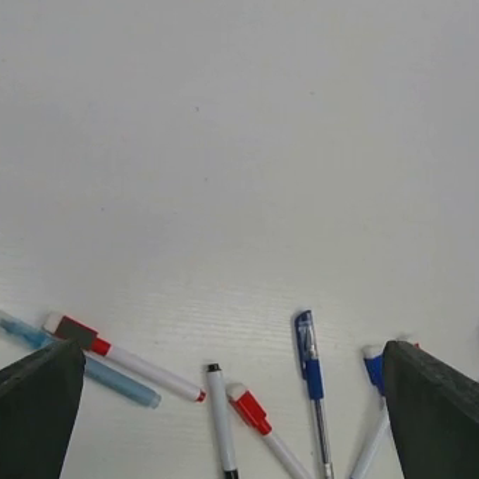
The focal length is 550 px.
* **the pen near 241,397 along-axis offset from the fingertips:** 10cm
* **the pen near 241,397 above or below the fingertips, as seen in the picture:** below
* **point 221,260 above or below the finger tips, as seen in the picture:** above
